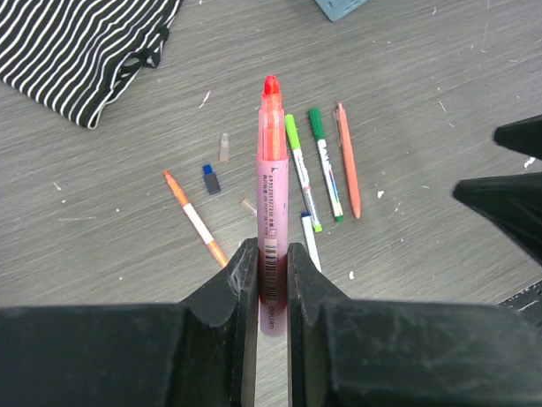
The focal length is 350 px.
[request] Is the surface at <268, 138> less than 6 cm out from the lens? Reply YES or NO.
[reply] NO
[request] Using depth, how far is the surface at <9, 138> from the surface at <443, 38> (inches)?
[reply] 21.6 in
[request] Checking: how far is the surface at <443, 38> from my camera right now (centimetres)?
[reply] 47.0 cm
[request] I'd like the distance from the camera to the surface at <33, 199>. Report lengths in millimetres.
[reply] 361 mm
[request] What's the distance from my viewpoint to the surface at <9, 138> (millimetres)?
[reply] 363 mm
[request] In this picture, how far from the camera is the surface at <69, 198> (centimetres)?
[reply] 36.7 cm
